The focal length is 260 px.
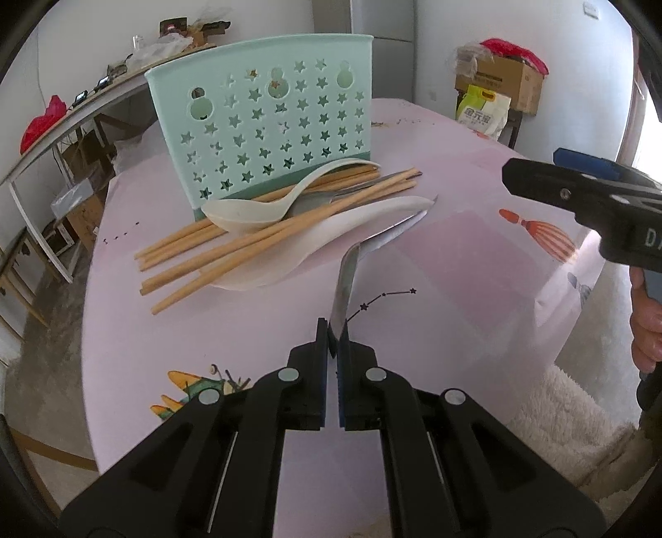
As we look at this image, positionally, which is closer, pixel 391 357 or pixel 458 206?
pixel 391 357

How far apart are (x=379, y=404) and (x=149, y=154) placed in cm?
152.4

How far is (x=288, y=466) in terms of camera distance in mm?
84

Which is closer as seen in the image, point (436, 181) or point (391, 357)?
point (391, 357)

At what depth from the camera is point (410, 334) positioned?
0.128 meters

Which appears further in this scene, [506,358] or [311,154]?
[311,154]

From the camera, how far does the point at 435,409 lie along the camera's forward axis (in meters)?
0.067

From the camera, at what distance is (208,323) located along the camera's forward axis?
0.449 feet

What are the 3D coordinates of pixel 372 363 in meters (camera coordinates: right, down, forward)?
(0.015, 0.037, 0.088)

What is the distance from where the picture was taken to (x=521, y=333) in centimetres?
12.0

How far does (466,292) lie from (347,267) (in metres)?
0.078

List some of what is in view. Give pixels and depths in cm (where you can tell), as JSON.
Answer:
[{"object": "white spoon", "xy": [265, 209], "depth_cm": 17.9}, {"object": "white rice paddle", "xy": [310, 238], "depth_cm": 16.7}, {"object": "metal spoon", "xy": [352, 269]}, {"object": "pink table", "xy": [476, 257], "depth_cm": 16.4}, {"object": "mint utensil holder", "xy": [265, 124], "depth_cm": 17.1}]

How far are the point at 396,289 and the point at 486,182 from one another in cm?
19.9

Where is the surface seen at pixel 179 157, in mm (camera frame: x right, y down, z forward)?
(-112, -78, 150)

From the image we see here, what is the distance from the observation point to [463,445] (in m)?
0.046

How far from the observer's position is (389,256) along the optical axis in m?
0.168

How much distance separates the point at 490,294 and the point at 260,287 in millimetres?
148

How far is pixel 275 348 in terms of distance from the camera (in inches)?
4.97
